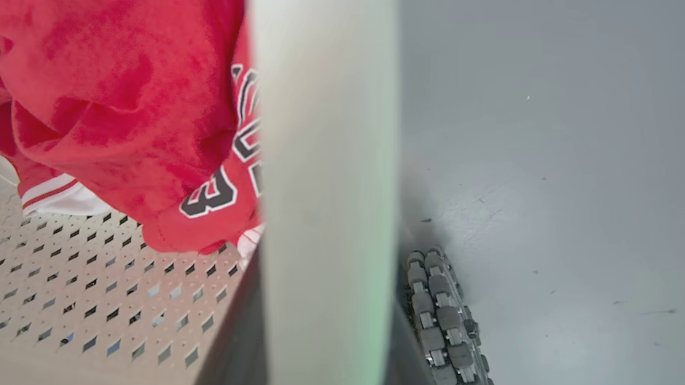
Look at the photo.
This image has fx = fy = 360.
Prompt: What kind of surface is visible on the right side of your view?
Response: It is a smooth grey floor with a few small specks and scuffs.

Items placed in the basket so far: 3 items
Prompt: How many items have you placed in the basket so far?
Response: 3 items

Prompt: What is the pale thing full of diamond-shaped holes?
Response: A laundry basket

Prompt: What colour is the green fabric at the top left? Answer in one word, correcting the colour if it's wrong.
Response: Red

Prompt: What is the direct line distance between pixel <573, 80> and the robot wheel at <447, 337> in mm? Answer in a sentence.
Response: As the crow flies, pixel <573, 80> to the robot wheel at <447, 337> is 299 mm.

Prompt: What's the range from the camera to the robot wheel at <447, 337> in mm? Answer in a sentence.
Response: In this image, the depth of the robot wheel at <447, 337> is roughly 319 mm.

